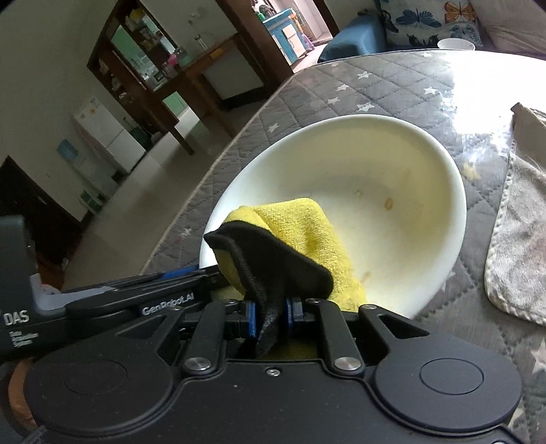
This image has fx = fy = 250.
What depth would a depth sensor at the camera report for the surface at (258, 283)?
[A] 11 cm
[B] 19 cm
[A]
Which of these is closer to the viewer: the surface at (174, 109) or the surface at (243, 95)?
[A] the surface at (174, 109)
[B] the surface at (243, 95)
[B]
From the camera, how far is the yellow cloth at (300, 232)?
[A] 14 cm
[B] 28 cm
[A]
Which is nearest the camera out of the surface at (232, 54) and the surface at (92, 123)?
[A] the surface at (232, 54)
[B] the surface at (92, 123)
[A]
depth of the surface at (336, 222)
[A] 14 cm
[B] 22 cm
[B]
